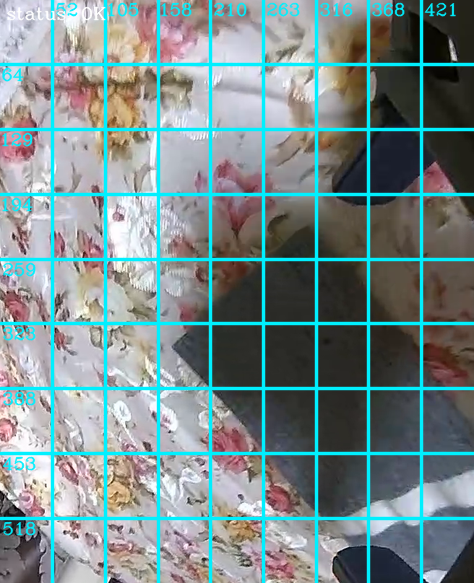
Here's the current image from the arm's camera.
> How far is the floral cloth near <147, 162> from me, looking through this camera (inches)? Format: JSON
{"estimate_in": 7.3}
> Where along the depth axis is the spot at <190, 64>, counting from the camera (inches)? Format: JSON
{"estimate_in": 6.3}
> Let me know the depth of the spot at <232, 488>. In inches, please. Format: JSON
{"estimate_in": 9.5}
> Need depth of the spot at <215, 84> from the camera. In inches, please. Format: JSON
{"estimate_in": 6.3}
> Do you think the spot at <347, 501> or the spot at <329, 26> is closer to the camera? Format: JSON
{"estimate": "spot at <329, 26>"}
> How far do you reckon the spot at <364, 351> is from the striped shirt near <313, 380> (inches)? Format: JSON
{"estimate_in": 0.9}
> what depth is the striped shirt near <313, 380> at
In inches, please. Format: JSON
{"estimate_in": 7.2}
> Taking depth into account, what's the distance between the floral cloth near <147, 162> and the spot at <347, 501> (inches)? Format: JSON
{"estimate_in": 5.7}
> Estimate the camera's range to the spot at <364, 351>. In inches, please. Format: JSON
{"estimate_in": 6.7}
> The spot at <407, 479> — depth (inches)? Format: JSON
{"estimate_in": 6.9}
